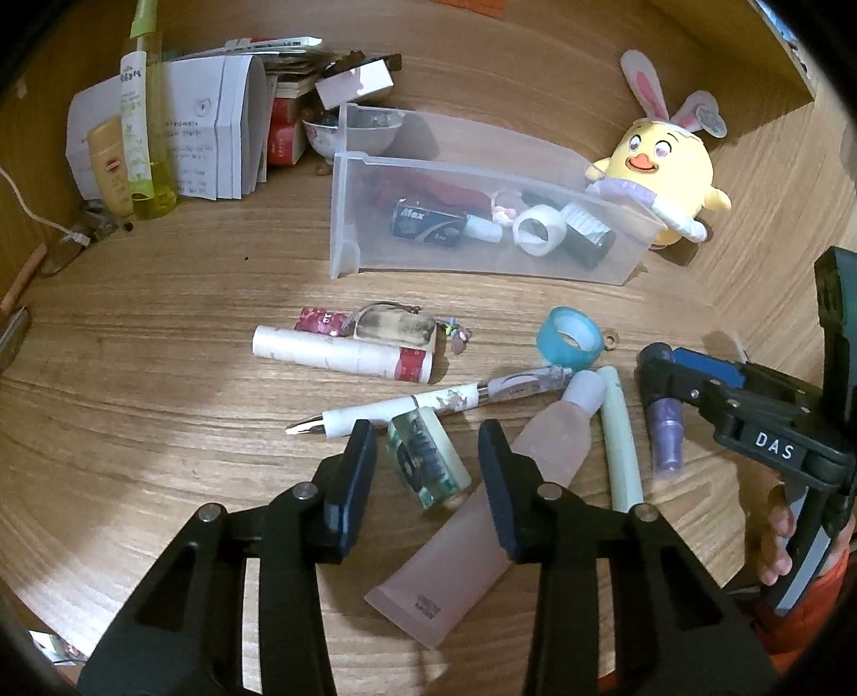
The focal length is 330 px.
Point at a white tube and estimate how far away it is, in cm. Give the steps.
Location: (293, 346)
Edge pixels: (339, 371), (344, 337)
Apparent span = sqrt((344 - 339)^2 + (371 - 337)^2) = 34 px
True span ≈ 1.5 cm
Distance from the camera = focal length * true span / apparent span = 330 * 1.5 / 34 = 14.6 cm
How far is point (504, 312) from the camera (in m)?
0.203
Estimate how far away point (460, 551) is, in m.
0.099
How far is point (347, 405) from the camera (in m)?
0.141
